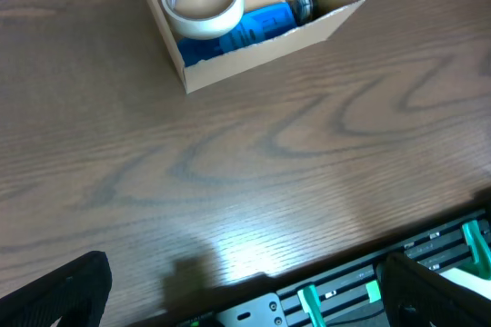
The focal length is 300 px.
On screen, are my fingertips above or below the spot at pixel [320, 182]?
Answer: below
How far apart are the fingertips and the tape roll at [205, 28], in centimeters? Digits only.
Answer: 28.7
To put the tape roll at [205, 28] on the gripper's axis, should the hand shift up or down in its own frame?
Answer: up
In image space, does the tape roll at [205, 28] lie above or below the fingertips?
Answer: above
